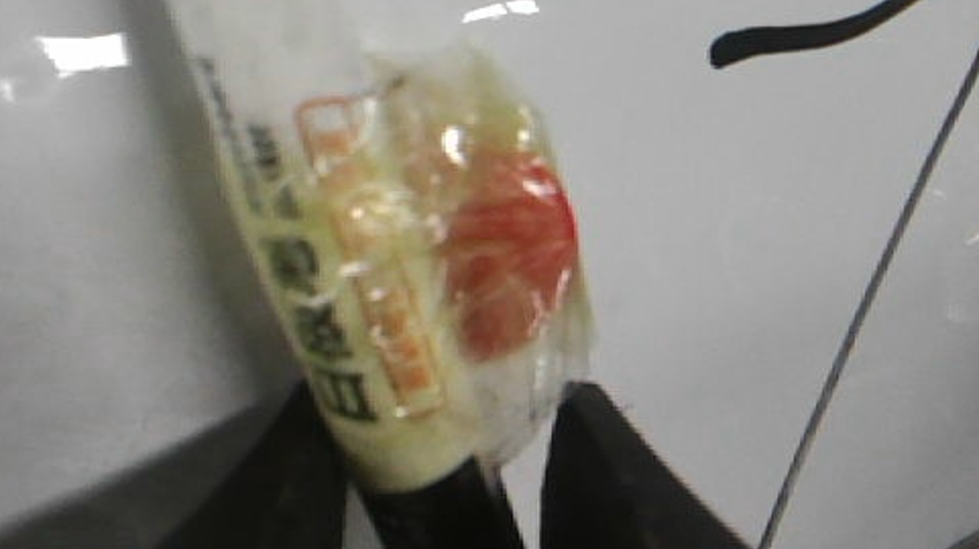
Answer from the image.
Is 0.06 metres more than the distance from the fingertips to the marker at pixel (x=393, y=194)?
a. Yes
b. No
a.
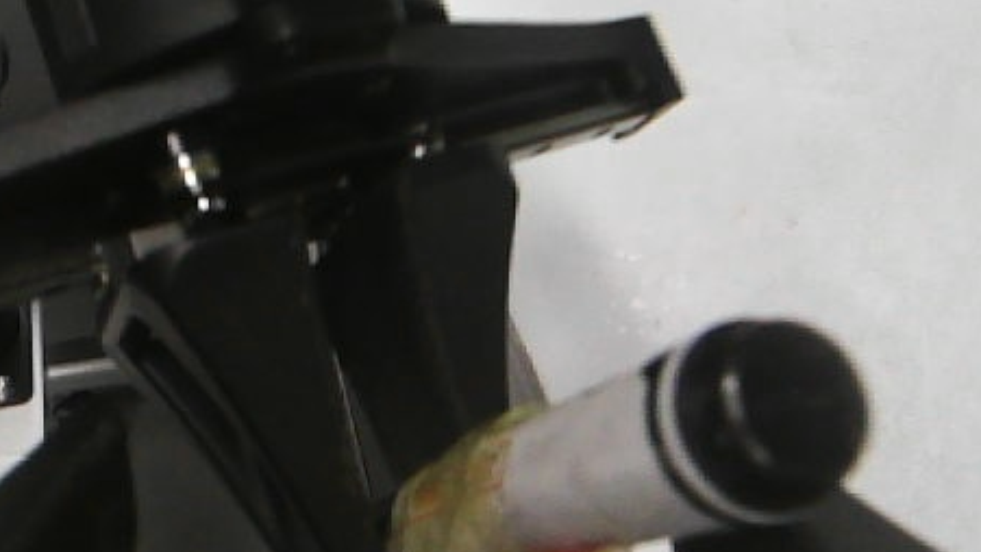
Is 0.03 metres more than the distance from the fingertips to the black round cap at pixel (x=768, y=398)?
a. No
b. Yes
a.
